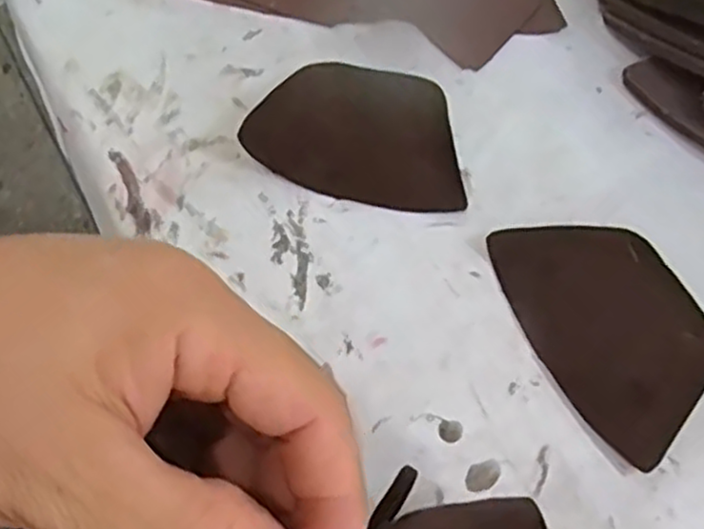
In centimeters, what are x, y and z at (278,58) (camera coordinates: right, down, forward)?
(-3.8, -10.6, 37.5)

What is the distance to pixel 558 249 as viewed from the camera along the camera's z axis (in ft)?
1.075

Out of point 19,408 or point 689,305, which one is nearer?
point 19,408

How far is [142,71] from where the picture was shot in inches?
14.58

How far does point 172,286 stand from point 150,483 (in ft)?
0.127

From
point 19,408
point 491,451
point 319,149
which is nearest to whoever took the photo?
point 19,408

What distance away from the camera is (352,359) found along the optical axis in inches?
12.14

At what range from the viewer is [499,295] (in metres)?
0.323

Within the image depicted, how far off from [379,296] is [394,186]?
0.057 meters

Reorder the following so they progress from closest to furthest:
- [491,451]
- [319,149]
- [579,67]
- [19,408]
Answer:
[19,408] → [491,451] → [319,149] → [579,67]

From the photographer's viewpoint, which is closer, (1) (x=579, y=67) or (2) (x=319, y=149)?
(2) (x=319, y=149)

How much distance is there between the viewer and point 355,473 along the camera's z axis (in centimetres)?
16.1

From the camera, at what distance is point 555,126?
1.197ft

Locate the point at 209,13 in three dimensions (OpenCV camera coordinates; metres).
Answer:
(-0.076, -0.133, 0.386)

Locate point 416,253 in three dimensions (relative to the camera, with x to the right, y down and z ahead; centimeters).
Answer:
(2.9, -0.5, 33.3)

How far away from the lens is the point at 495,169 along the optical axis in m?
0.352

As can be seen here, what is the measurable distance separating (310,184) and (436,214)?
0.061 meters

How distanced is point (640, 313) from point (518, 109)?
119 mm

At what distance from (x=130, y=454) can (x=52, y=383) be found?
0.067 ft

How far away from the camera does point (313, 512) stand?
15.8cm

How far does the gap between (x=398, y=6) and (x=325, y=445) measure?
299 millimetres

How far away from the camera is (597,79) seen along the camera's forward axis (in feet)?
1.246

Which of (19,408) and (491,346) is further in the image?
(491,346)
